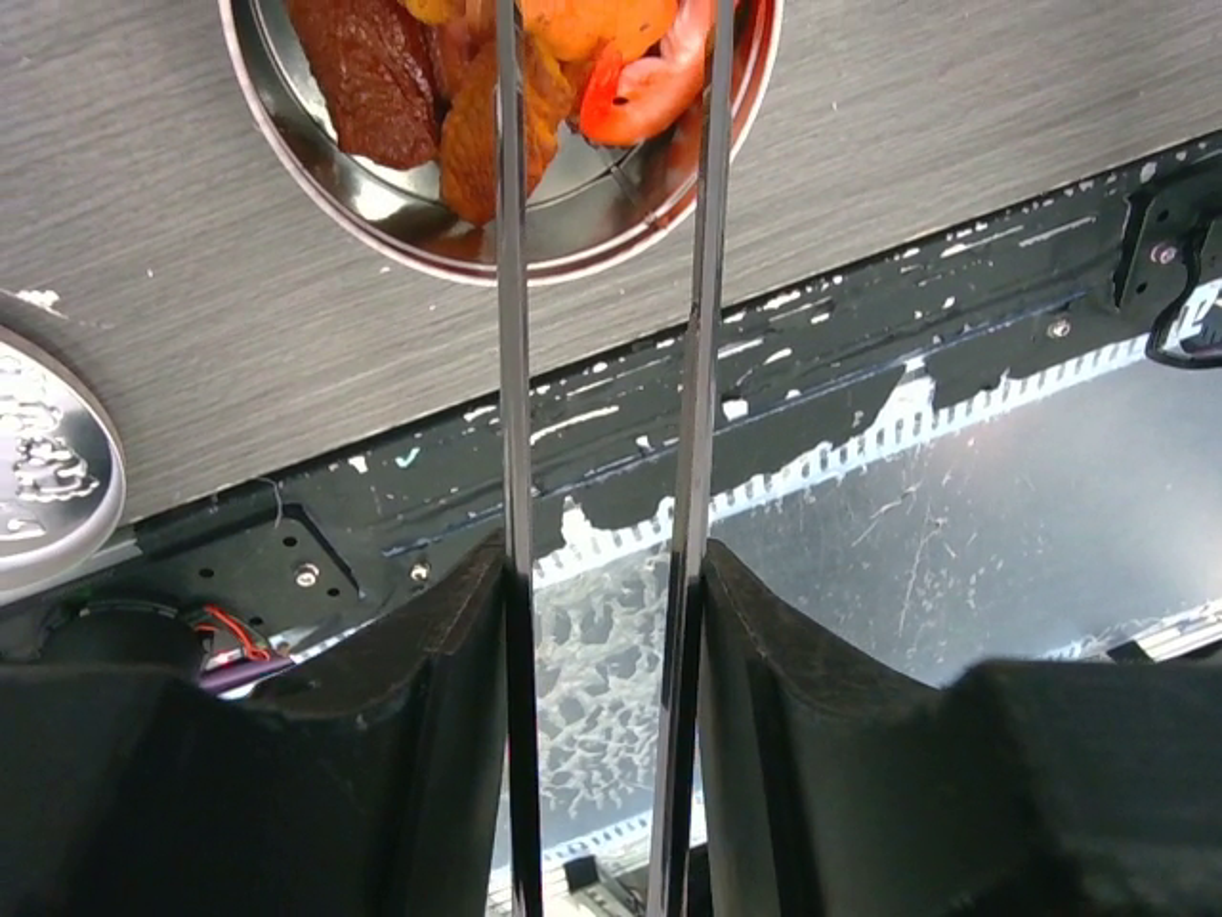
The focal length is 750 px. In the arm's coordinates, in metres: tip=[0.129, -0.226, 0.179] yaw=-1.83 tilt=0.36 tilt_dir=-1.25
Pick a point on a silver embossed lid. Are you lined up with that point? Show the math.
Silver embossed lid: at (62, 453)
Going straight down, the gripper lands at: (469, 226)
Offset right in the picture ≈ -0.166 m
Offset up in the picture ≈ -0.074 m
Picture right, in the arm's axes = (cos(yaw), sin(yaw)) = (cos(-1.83), sin(-1.83)) = (-0.256, -0.967)
Picture up, in the arm's axes = (-sin(yaw), cos(yaw)) = (0.967, -0.256)
Move = offset right × picture right + offset up × picture up = -0.166 × (-0.256, -0.967) + (-0.074) × (0.967, -0.256) = (-0.029, 0.179) m
Target = tip + move = (0.129, -0.226) + (-0.029, 0.179) = (0.100, -0.047) m
Distance to move = √((-0.029)² + 0.179²) = 0.181 m
Lined up (within 0.02 m)? 0.181 ≥ 0.02, so no
